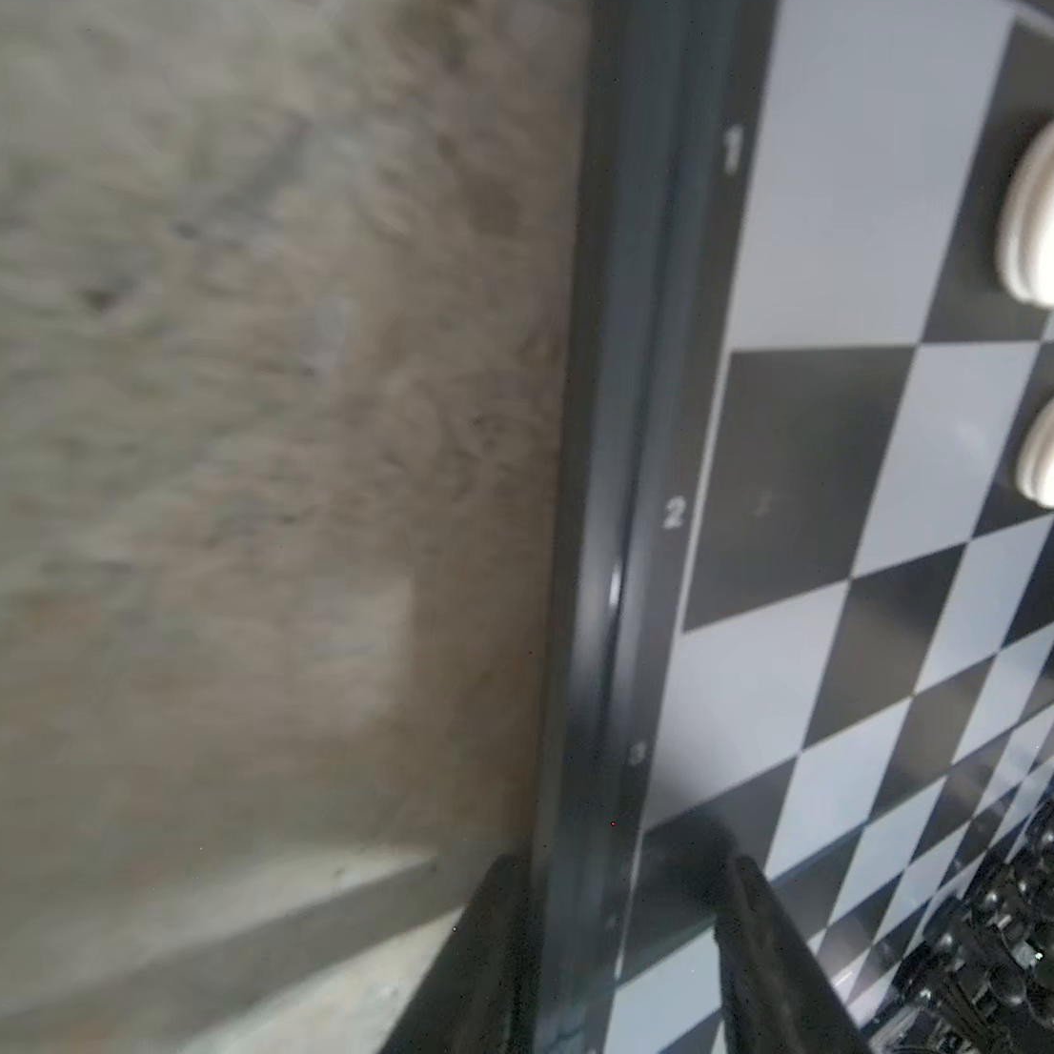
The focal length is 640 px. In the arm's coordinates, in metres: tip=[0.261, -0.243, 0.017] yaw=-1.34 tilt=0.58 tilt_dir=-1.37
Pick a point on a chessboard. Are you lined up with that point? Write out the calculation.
Chessboard: at (869, 651)
Spot straight below the gripper: (613, 888)
Gap right in the picture: about 0.044 m
Gap up in the picture: about 0.026 m
Picture right, in the arm's axes = (cos(yaw), sin(yaw)) = (cos(-1.34), sin(-1.34)) = (0.229, -0.973)
Picture up, in the arm's axes = (-sin(yaw), cos(yaw)) = (0.973, 0.229)
Move = gap right * picture right + gap up * picture up = 0.044 * (0.229, -0.973) + 0.026 * (0.973, 0.229) = (0.035, -0.037) m
Target = tip + move = (0.261, -0.243) + (0.035, -0.037) = (0.296, -0.280) m
Distance to move = sqrt(0.035^2 + (-0.037)^2) = 0.051 m
Lined up (within 0.02 m)? 0.051 >= 0.02, so no
